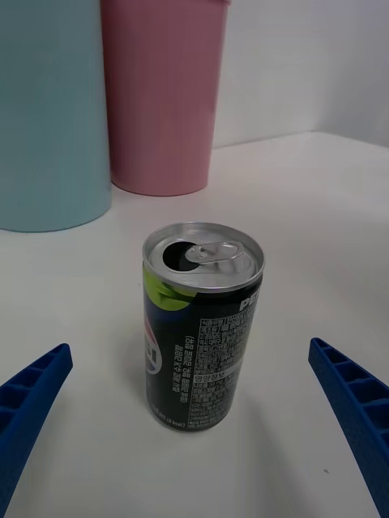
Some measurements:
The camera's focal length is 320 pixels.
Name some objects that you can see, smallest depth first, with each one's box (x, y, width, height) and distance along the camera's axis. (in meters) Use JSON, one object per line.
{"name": "black soda can", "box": [143, 223, 122, 208], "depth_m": 0.120}
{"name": "light blue plastic bin", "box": [0, 0, 111, 231], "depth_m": 0.309}
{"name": "pink plastic bin", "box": [101, 0, 128, 196], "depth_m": 0.346}

